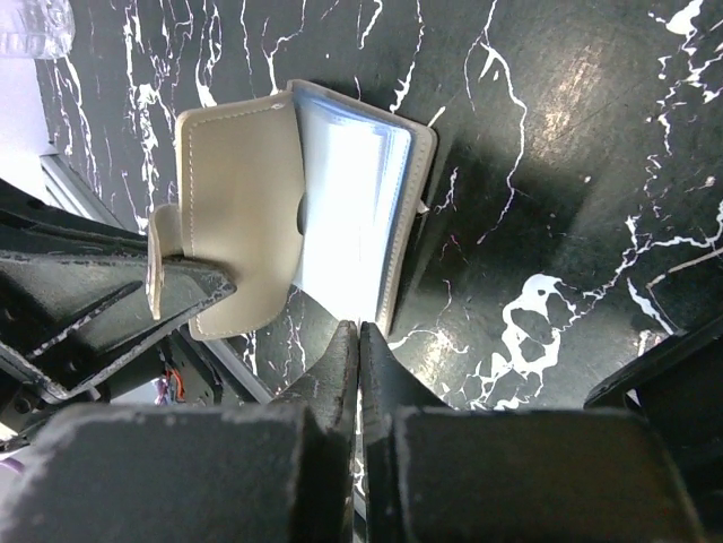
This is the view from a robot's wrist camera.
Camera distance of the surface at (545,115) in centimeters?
13.6cm

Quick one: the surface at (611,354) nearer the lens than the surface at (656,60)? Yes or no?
No

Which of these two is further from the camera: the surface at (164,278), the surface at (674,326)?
The surface at (164,278)

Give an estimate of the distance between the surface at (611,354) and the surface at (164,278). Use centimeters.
16.4cm

